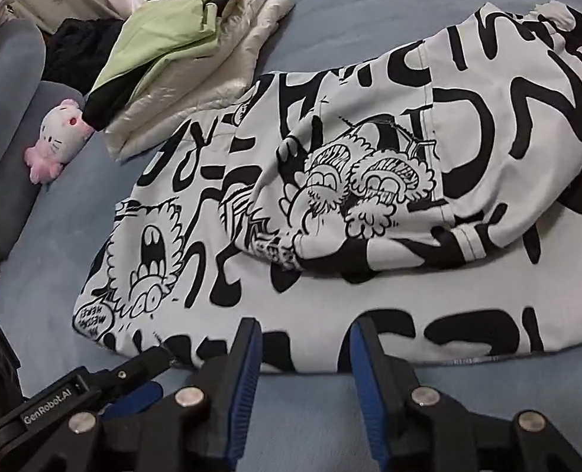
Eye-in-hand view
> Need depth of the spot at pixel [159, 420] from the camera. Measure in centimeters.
Approximately 6.9 cm
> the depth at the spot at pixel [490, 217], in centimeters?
Approximately 16.4 cm
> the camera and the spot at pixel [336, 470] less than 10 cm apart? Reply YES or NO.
NO
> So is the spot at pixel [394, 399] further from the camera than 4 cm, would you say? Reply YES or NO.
YES
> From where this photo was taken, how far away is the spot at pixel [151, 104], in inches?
Approximately 17.9 in
